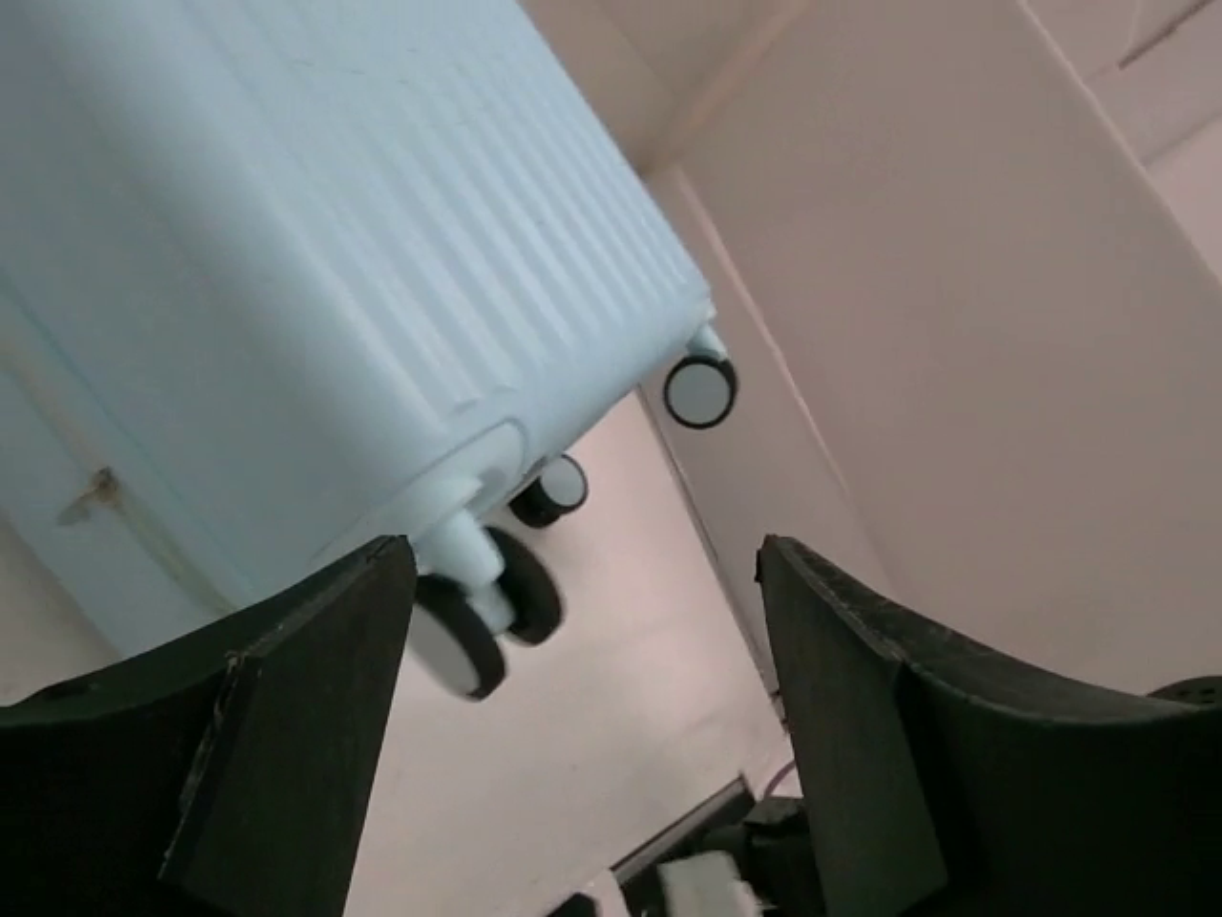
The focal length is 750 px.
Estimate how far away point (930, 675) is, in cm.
7.8
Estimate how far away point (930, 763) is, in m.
0.07
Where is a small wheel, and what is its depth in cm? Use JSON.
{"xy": [451, 640], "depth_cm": 26.9}
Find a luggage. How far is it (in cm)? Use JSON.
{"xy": [337, 262], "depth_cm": 26.7}
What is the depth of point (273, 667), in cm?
9.0
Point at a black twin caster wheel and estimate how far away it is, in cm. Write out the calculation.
Position in the image: (558, 491)
Opposite edges: (524, 524), (581, 468)
Span in pixels = √((581 − 524)² + (524 − 468)²) = 80 px
Real span ≈ 7.1 cm
Distance from the camera = focal length × real span / span in pixels = 750 × 7.1 / 80 = 66.6 cm
